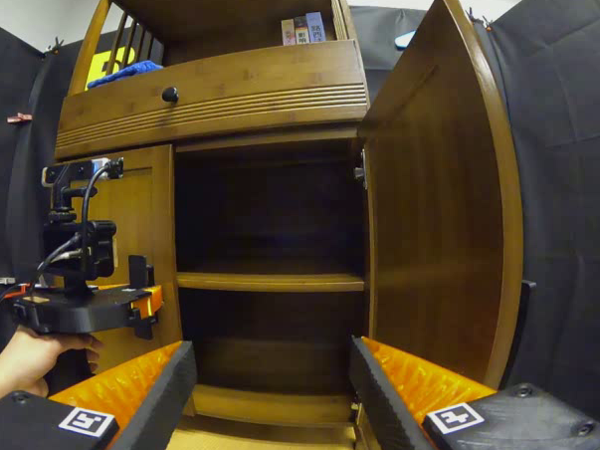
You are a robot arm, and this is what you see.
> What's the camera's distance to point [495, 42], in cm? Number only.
87.6
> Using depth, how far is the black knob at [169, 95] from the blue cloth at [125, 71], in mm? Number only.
199
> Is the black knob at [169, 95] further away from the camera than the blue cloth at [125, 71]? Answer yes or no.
No
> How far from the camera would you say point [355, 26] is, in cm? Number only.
96.3
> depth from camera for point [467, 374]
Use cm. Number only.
13.2
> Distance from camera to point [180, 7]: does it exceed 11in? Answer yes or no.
Yes
